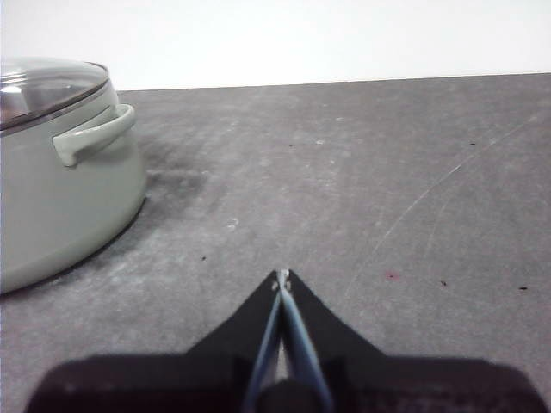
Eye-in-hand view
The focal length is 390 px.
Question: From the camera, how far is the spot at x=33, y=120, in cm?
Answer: ~27.6 centimetres

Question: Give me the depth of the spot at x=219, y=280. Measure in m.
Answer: ~0.315 metres

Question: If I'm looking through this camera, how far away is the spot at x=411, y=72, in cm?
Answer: ~70.8 centimetres

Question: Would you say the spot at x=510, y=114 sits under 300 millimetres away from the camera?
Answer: No

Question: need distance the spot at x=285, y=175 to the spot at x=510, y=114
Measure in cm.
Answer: ~32.3 centimetres

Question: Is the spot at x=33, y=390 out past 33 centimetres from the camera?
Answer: No

